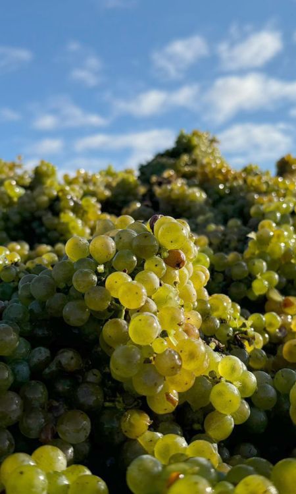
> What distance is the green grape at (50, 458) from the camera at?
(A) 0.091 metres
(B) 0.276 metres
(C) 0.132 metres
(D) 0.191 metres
B
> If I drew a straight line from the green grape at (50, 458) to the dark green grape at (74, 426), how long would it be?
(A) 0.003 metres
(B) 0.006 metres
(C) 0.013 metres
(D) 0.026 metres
D
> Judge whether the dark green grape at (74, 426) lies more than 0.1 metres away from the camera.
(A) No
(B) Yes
B
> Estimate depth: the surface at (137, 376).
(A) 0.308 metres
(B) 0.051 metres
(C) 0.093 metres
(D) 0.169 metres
A
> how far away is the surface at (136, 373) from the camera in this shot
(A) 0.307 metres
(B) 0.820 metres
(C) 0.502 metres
A
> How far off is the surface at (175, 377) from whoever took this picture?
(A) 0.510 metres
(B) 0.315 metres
B
